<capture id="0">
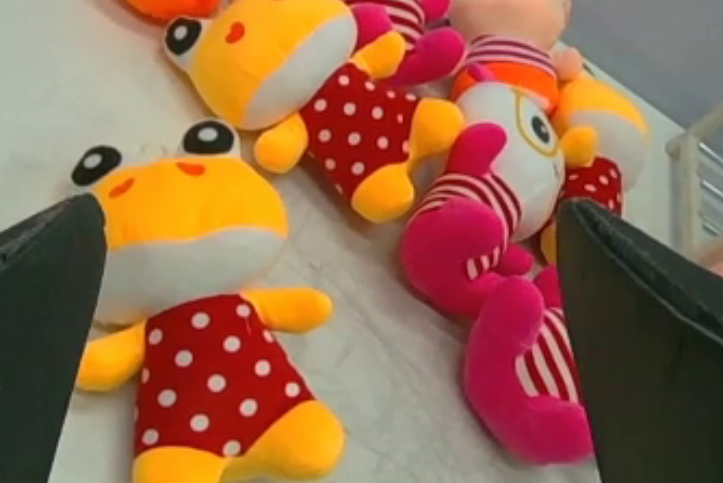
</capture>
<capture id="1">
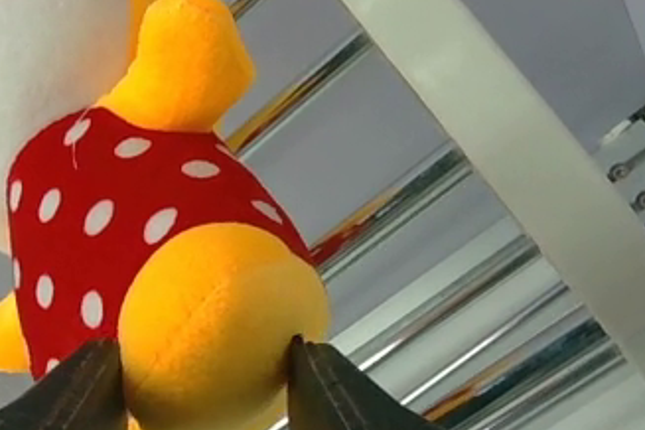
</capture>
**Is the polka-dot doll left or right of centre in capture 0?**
left

